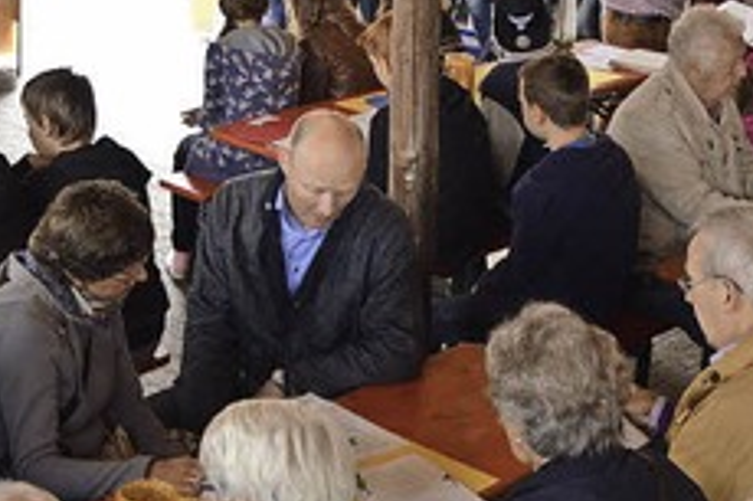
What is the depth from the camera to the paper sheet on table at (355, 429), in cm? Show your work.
Edges: (295, 397), (396, 452)
Actual size across the view ~ 27.7 cm
Size in pixels = sqrt((396 - 295)**2 + (452 - 397)**2) = 115 px
Focal length ~ 1800 px
Distance = focal length * actual size / size in pixels = 1800 * 27.7 / 115 = 433.6 cm
